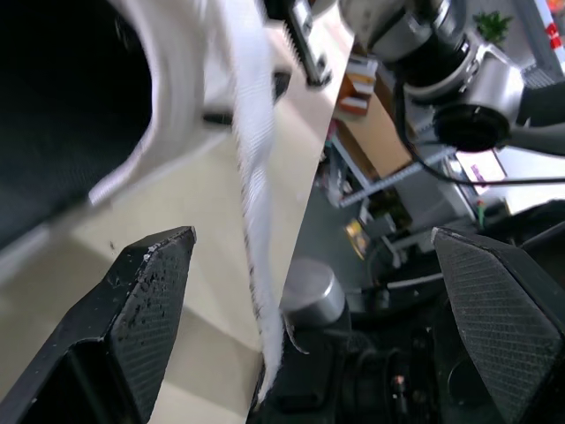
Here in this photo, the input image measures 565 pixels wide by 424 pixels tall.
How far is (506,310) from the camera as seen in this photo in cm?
6.9

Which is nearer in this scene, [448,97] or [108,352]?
[108,352]

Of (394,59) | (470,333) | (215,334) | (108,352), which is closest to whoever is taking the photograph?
(108,352)

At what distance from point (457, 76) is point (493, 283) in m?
0.235

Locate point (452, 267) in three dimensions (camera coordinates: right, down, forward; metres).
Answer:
(0.046, 0.015, 0.094)

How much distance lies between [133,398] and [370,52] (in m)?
0.253

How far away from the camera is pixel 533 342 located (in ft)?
0.201

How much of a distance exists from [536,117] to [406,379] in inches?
9.26

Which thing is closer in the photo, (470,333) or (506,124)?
(470,333)

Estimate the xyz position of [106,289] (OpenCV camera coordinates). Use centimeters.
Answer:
(-3.3, 1.4, 6.5)

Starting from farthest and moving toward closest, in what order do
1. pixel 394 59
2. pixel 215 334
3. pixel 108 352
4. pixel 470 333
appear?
1. pixel 394 59
2. pixel 215 334
3. pixel 470 333
4. pixel 108 352

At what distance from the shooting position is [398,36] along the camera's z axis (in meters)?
0.226

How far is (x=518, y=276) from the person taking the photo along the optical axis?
67 mm

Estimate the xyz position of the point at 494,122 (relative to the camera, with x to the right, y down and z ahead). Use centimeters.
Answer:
(17.1, -7.3, 27.7)

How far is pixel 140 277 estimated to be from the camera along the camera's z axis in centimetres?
6.7

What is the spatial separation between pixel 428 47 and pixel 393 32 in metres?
0.030

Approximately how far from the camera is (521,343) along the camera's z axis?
2.55 inches

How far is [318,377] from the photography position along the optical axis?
30.0cm

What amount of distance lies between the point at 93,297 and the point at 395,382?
0.874 feet

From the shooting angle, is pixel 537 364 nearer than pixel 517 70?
Yes

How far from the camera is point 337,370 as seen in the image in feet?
0.990

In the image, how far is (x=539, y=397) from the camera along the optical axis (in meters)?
0.060
